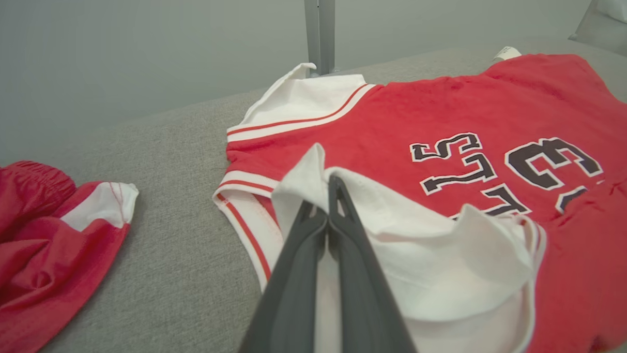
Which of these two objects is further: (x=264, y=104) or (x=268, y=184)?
(x=264, y=104)

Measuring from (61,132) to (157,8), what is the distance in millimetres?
336

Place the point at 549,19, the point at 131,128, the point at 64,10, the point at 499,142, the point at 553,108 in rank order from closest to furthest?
the point at 499,142 < the point at 553,108 < the point at 131,128 < the point at 64,10 < the point at 549,19

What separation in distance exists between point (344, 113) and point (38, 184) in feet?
0.79

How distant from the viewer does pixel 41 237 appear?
14.7 cm

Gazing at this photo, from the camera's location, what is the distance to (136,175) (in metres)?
0.22

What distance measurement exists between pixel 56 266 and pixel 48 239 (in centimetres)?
2.1

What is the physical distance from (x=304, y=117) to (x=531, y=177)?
191 mm

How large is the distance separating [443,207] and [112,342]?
0.21m

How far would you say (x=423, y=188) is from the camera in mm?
183

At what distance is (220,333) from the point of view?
0.13 m

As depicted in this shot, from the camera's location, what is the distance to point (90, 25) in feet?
1.42

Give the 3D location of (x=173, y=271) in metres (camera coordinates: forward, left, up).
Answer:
(0.153, 0.085, -0.058)

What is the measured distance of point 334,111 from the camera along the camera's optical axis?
24.9cm

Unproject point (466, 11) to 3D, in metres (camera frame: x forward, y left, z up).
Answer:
(0.703, -0.444, 0.478)

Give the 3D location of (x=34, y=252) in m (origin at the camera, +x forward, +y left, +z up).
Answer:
(0.141, 0.163, -0.045)

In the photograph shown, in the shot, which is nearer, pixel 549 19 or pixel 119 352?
pixel 119 352

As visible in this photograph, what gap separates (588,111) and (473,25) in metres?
0.68

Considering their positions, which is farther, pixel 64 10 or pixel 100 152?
pixel 64 10

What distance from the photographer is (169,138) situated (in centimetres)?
25.9

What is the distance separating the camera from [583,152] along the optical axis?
0.646 ft

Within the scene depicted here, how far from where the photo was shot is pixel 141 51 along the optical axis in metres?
0.49

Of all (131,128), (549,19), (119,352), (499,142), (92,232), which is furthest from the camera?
(549,19)
